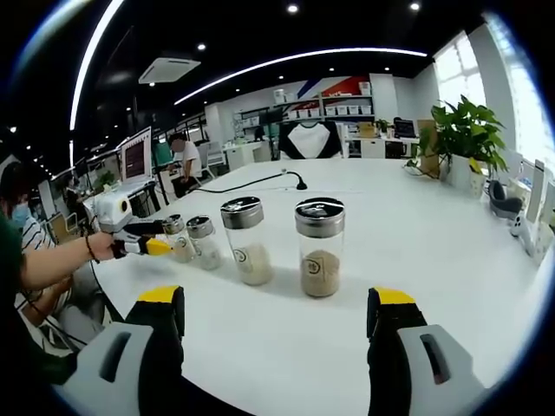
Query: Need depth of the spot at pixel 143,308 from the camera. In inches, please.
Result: Estimated at 2.5 inches.
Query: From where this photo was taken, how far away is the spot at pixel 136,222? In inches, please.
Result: 12.0 inches from the camera.
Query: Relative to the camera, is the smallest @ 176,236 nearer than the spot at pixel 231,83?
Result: yes
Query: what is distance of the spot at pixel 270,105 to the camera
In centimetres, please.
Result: Roughly 507.0 centimetres from the viewpoint.
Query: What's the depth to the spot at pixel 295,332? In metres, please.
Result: Approximately 0.173 metres.
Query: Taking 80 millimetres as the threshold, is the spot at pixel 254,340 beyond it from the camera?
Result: yes
